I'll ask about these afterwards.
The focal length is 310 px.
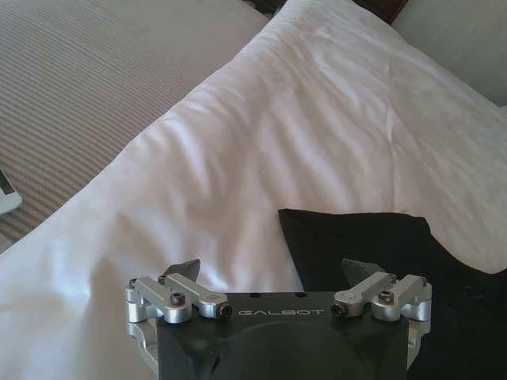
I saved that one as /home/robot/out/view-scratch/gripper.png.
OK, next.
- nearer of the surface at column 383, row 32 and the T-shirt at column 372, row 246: The T-shirt at column 372, row 246
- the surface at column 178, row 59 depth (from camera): 747 millimetres
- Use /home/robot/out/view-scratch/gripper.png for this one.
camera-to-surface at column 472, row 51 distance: 2754 millimetres
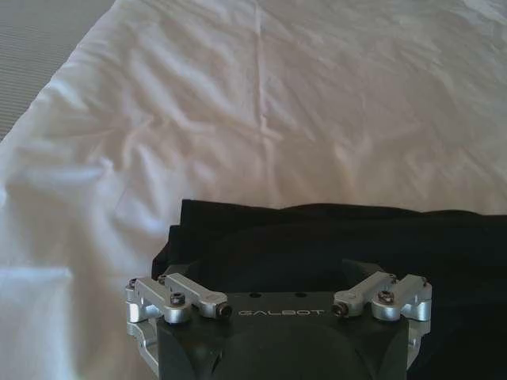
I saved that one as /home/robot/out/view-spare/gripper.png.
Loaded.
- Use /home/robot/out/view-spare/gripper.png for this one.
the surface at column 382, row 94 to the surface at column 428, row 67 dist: 202 millimetres
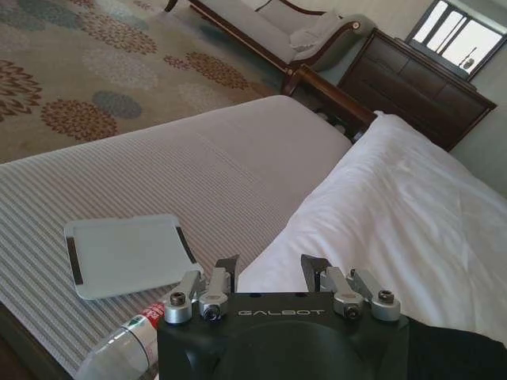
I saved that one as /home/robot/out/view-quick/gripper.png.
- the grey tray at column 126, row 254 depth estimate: 497 millimetres
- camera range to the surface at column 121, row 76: 1797 millimetres
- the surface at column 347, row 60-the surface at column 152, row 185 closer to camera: The surface at column 152, row 185
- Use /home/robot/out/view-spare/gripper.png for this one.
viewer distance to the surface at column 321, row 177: 363 millimetres
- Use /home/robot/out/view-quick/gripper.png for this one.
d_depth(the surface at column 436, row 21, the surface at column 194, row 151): 1907 millimetres
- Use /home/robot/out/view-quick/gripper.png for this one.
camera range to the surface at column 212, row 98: 2159 millimetres
